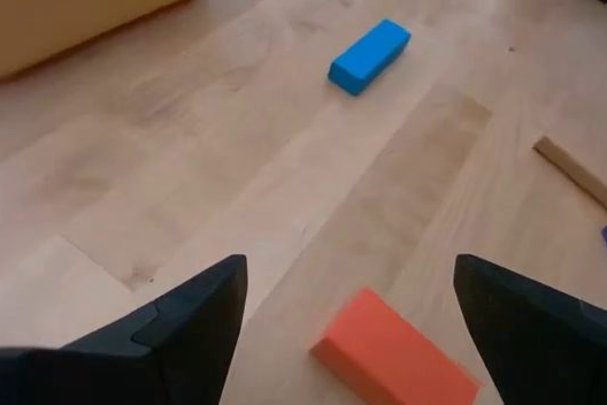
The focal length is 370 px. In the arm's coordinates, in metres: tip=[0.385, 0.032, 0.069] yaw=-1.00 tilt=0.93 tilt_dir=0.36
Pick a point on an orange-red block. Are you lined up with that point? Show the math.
Orange-red block: at (375, 351)
Going straight down, the gripper lands at: (292, 334)
Gap right in the picture ≈ 0.026 m
Gap up in the picture ≈ -0.012 m
Picture right, in the arm's axes = (cos(yaw), sin(yaw)) = (cos(-1.00), sin(-1.00)) = (0.540, -0.841)
Picture up, in the arm's axes = (-sin(yaw), cos(yaw)) = (0.841, 0.540)
Move = gap right × picture right + gap up × picture up = 0.026 × (0.540, -0.841) + (-0.012) × (0.841, 0.540) = (0.004, -0.028) m
New position = tip + move = (0.385, 0.032) + (0.004, -0.028) = (0.389, 0.004) m
Distance to move = √(0.004² + (-0.028)²) = 0.028 m
Lined up (within 0.02 m)? 0.028 ≥ 0.02, so no
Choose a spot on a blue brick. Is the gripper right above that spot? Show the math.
Blue brick: at (370, 55)
Going straight down, the gripper lands at: (292, 334)
Gap right in the picture ≈ 0.043 m
Gap up in the picture ≈ 0.184 m
Picture right, in the arm's axes = (cos(yaw), sin(yaw)) = (cos(-1.00), sin(-1.00)) = (0.540, -0.841)
Picture up, in the arm's axes = (-sin(yaw), cos(yaw)) = (0.841, 0.540)
Move = gap right × picture right + gap up × picture up = 0.043 × (0.540, -0.841) + 0.184 × (0.841, 0.540) = (0.178, 0.063) m
New position = tip + move = (0.385, 0.032) + (0.178, 0.063) = (0.563, 0.095) m
Distance to move = √(0.178² + 0.063²) = 0.189 m
Lined up (within 0.02 m)? 0.189 ≥ 0.02, so no
